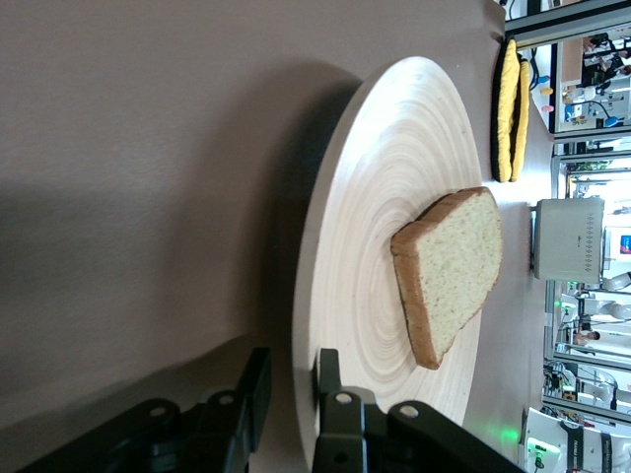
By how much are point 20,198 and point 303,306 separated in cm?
9.3

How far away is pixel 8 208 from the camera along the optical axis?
10.1 cm

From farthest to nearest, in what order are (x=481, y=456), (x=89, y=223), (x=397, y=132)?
(x=397, y=132) > (x=89, y=223) > (x=481, y=456)

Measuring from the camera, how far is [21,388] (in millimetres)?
105

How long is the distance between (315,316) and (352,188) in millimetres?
84

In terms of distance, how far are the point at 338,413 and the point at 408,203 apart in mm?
206

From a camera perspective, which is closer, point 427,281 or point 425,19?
point 427,281

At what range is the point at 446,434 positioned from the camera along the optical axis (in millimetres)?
100

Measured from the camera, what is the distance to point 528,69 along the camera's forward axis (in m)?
0.720

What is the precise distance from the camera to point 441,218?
294 millimetres

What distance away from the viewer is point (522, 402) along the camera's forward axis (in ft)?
3.593

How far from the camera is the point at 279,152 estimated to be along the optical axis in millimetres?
190

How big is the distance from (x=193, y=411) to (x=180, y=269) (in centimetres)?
5.2

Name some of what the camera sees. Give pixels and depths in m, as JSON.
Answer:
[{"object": "bread", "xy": [448, 271], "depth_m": 0.305}, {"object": "plate", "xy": [365, 227], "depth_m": 0.233}]

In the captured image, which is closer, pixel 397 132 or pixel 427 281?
pixel 397 132

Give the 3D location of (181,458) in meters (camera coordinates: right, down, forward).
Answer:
(-0.031, 0.049, 0.085)

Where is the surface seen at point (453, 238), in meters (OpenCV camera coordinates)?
(0.108, -0.001, 0.306)

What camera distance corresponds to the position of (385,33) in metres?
0.287
